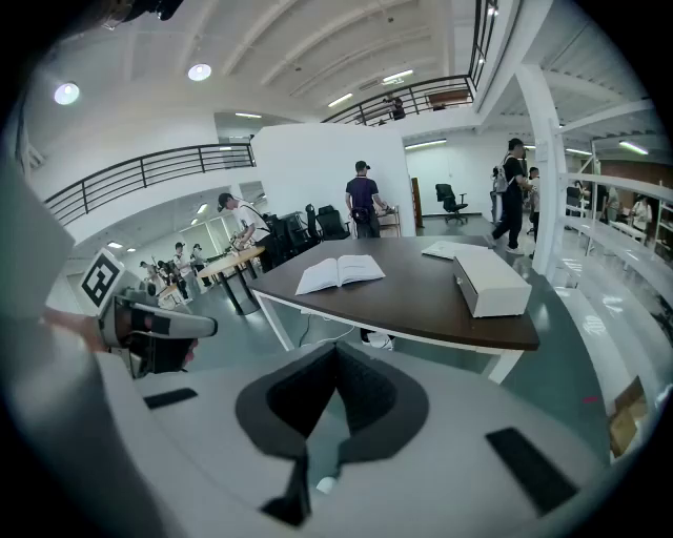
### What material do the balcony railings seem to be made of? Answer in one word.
Metal

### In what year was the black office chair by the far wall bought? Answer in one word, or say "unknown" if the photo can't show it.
Unknown

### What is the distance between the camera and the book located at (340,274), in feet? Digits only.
2.2

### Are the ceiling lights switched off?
No, the ceiling lights are on.

